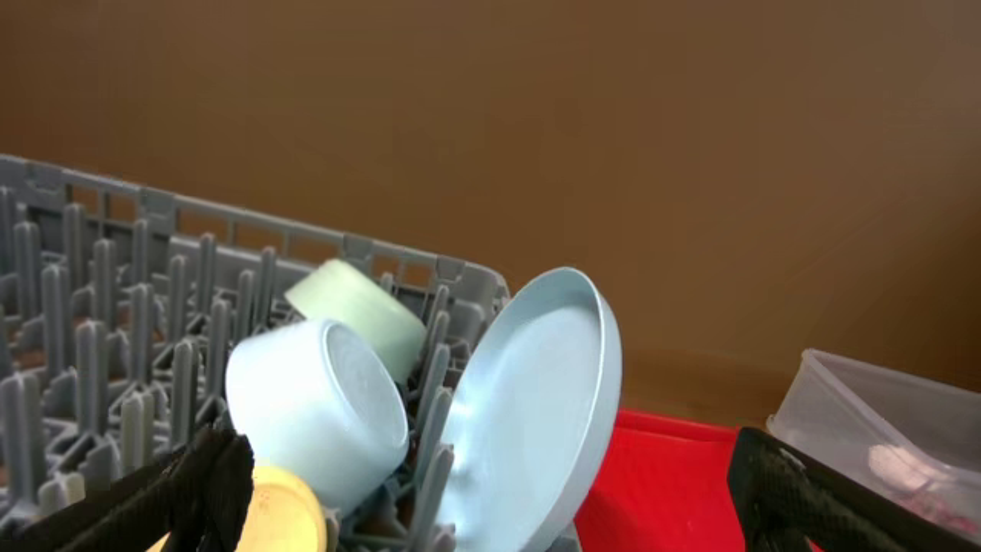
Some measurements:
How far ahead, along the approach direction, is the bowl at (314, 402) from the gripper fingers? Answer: 12.1 centimetres
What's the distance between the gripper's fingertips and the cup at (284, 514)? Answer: 13.2 centimetres
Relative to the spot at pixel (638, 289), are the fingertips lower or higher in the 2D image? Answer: lower
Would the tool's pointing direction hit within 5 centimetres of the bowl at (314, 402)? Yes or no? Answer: no
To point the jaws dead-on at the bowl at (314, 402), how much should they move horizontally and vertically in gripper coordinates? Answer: left 8.6 centimetres, then down 9.0 centimetres
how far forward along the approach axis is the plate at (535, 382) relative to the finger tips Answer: 19.1 centimetres
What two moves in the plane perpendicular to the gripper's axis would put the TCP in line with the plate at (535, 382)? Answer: right 2.9 centimetres, then down 13.2 centimetres
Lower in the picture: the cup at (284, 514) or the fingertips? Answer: the cup at (284, 514)
